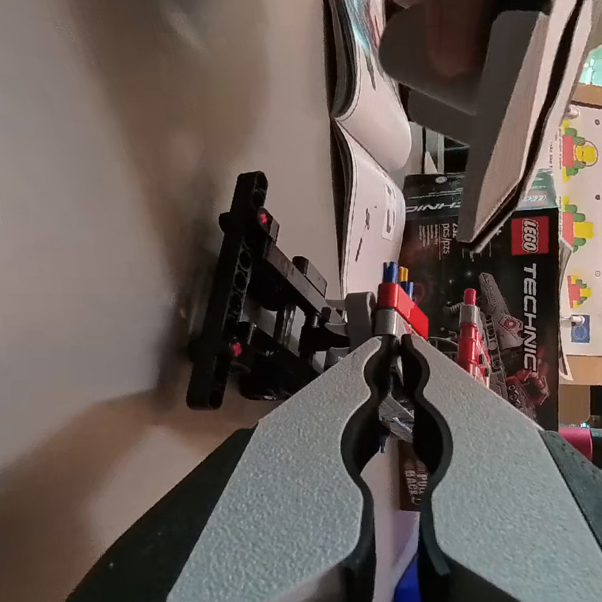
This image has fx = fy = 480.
From where the picture was taken, the surface at x=91, y=392 is about 0.133 m away.
For the surface at x=598, y=119 versus the surface at x=205, y=557, the deeper object is the surface at x=598, y=119.
From where the picture was taken, the surface at x=426, y=105 is about 0.198 m away.
In the comparison between the surface at x=373, y=239 and the surface at x=262, y=90, the closer to the camera is the surface at x=262, y=90.
The surface at x=288, y=123 sits 0.254 m from the camera.
